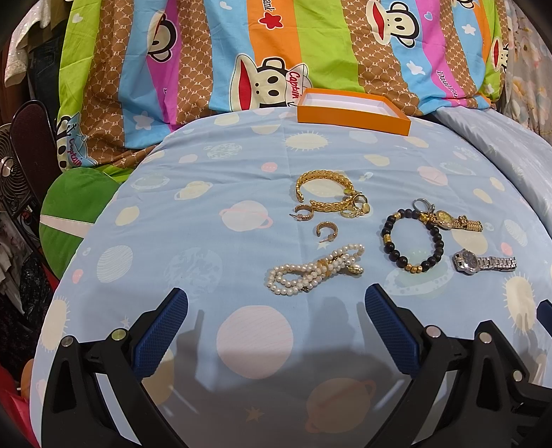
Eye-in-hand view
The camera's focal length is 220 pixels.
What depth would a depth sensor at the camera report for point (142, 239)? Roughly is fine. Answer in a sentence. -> I'd say 0.18 metres.
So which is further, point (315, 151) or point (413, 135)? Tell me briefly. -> Looks like point (413, 135).
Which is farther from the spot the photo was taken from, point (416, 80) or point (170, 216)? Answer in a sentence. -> The farther one is point (416, 80).
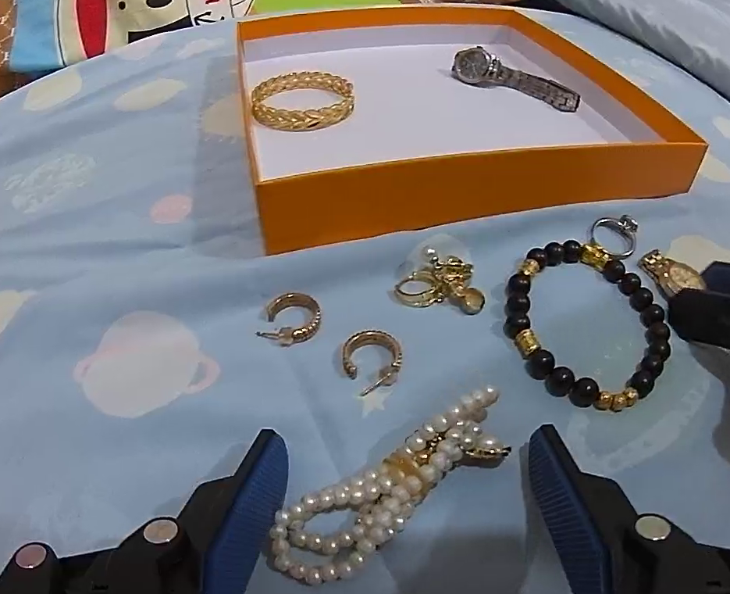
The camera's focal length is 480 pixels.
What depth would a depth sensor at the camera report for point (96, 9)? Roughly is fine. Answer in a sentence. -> I'd say 0.36 metres.
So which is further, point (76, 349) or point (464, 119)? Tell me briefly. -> Looks like point (464, 119).
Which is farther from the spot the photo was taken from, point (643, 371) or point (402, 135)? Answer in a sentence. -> The farther one is point (402, 135).
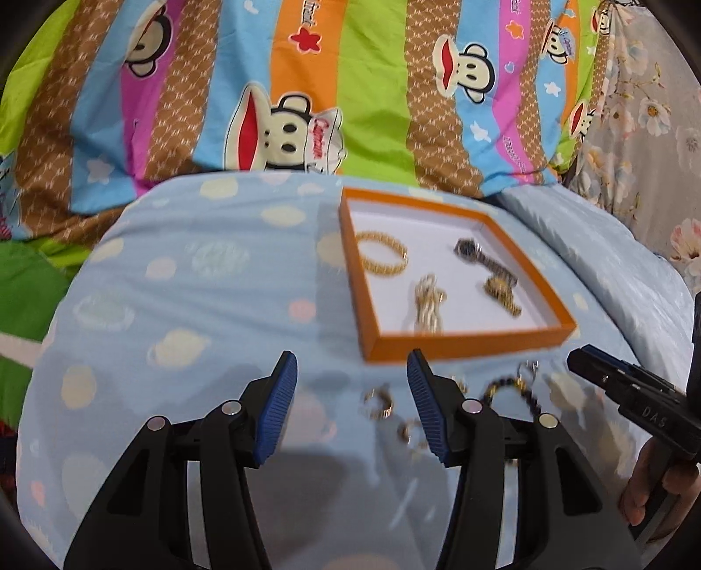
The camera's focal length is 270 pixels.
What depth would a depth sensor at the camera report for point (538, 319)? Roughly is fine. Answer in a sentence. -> I'd say 0.23 metres.
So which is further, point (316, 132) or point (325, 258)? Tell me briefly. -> Looks like point (316, 132).
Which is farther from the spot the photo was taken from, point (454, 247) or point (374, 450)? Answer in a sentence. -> The farther one is point (454, 247).
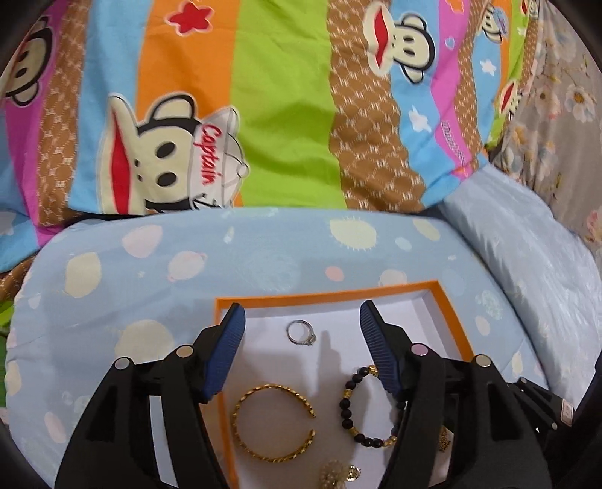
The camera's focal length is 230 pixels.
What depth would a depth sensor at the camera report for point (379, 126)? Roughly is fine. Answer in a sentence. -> I'd say 0.33 metres.
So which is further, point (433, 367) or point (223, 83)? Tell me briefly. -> Looks like point (223, 83).
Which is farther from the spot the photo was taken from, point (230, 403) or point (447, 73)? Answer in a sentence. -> The farther one is point (447, 73).
